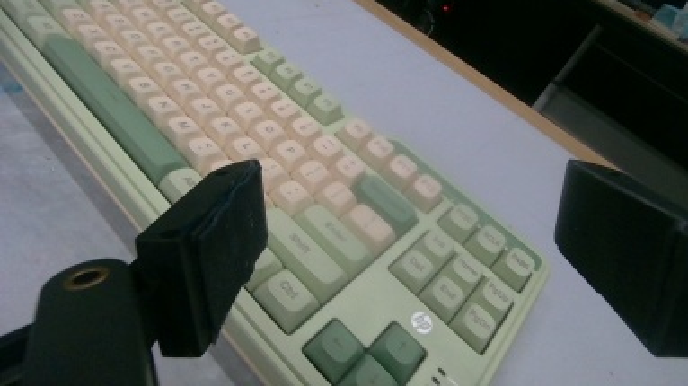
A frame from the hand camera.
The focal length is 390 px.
With image x growing to the right, if the target is the green space bar and the gripper is at the Ctrl key at (284, 297), is the error (target x minus gripper x) positive or negative?
Options: positive | negative
-> negative
If the green space bar should be pushed toward the Ctrl key at (284, 297), do the fingers go on its right or left side in the camera image?
Options: right | left
-> left
